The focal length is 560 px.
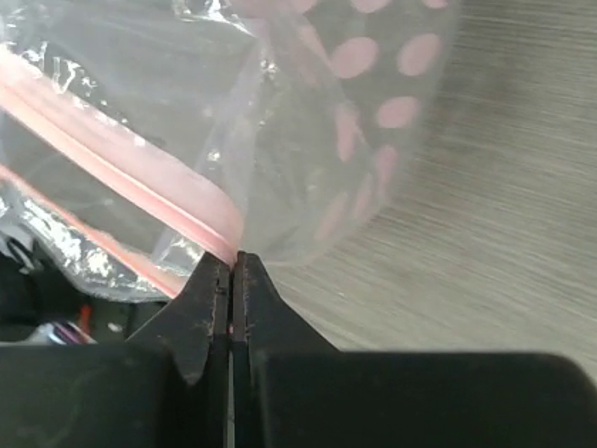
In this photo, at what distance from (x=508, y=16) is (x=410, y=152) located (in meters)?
0.110

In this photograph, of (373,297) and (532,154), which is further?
(373,297)

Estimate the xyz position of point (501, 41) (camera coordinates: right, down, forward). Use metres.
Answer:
(0.133, -0.121, 0.374)

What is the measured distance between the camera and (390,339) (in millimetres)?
433

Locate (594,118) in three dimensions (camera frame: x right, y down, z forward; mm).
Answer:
(178, -64, 349)

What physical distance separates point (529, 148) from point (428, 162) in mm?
67

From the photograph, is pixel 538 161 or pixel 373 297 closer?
pixel 538 161

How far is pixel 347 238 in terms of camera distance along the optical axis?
44.5 cm

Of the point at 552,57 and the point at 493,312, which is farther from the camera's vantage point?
the point at 493,312

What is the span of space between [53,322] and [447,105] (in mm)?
458

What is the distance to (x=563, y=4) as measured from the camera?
0.353m

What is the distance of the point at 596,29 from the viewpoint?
345mm

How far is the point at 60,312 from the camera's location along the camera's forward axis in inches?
23.19

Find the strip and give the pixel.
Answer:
(101, 145)

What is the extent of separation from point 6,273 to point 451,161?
17.18 inches

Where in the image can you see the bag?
(270,53)

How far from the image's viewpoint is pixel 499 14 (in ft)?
1.226

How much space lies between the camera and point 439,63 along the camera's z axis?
0.396m

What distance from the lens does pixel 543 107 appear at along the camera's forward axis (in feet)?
1.195
